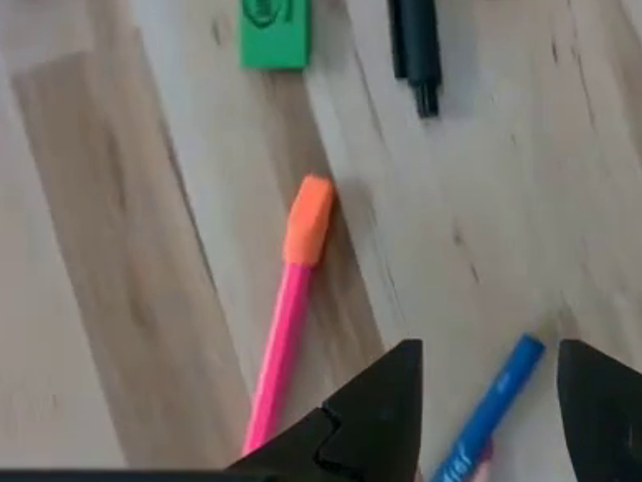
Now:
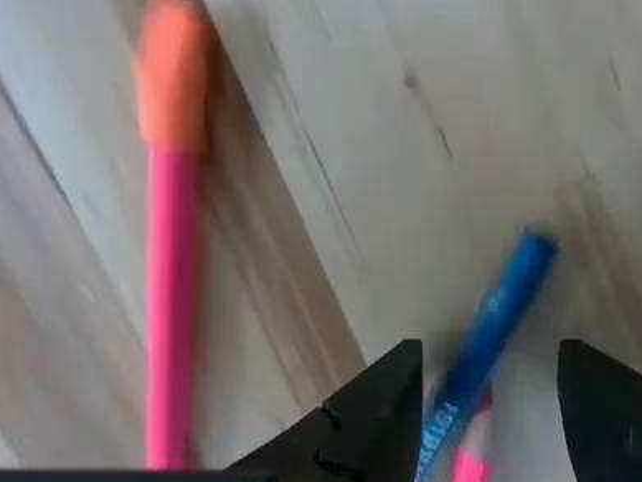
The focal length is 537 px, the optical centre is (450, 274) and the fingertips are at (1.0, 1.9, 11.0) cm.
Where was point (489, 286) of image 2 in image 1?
[498, 373]
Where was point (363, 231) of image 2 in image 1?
[416, 331]
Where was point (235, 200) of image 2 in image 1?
[331, 301]
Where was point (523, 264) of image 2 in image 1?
[522, 359]
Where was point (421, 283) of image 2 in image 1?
[451, 368]
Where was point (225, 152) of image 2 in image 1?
[330, 269]
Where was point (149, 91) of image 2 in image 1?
[292, 231]
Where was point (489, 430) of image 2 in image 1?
[489, 476]
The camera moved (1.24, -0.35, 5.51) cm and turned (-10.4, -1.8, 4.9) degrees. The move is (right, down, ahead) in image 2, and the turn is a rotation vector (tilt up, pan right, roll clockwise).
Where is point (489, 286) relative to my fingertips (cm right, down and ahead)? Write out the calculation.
In image 1: (498, 373)
Lens distortion: small
With the camera's turn undone = (498, 373) rotated by (10.4, 1.8, -4.9) degrees = (518, 270)
Parallax in x = 518 - 489 = 29 px
Pixels from centre = 518 - 450 = 68 px
Depth = (focal length * move right - pixels from centre * move ahead) / parallax = (537 * 1.24 - 68 * 5.51) / 29 = (665.88 - 374.68) / 29 = 291.2 / 29 = 10.0 cm
Right of the camera = (x - centre x) * depth / focal length = (489 - 450) * 10.0 / 537 = 0.7 cm
Down from the camera = (y - centre y) * depth / focal length = (286 - 274) * 10.0 / 537 = 0.2 cm
From the fingertips = (right, down, depth) - fingertips = (0.7, 0.2, 10.0) - (1.0, 1.9, 11.0) = (-0.3, -1.7, -1.0) cm
If I closed now, would that point be between the fingertips? no
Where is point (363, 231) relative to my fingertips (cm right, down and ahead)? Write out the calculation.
In image 1: (416, 331)
Lens distortion: small
With the camera's turn undone = (416, 331) rotated by (10.4, 1.8, -4.9) degrees = (434, 235)
Parallax in x = 434 - 363 = 71 px
Pixels from centre = 434 - 450 = -16 px
Depth = (focal length * move right - pixels from centre * move ahead) / parallax = (537 * 1.24 - (-16) * 5.51) / 71 = (665.88 - (-88.16)) / 71 = 754.04 / 71 = 10.6 cm
Right of the camera = (x - centre x) * depth / focal length = (363 - 450) * 10.6 / 537 = -1.7 cm
Down from the camera = (y - centre y) * depth / focal length = (231 - 274) * 10.6 / 537 = -0.8 cm
From the fingertips = (right, down, depth) - fingertips = (-1.7, -0.8, 10.6) - (1.0, 1.9, 11.0) = (-2.7, -2.7, -0.4) cm
If I closed now, would that point be between the fingertips? no
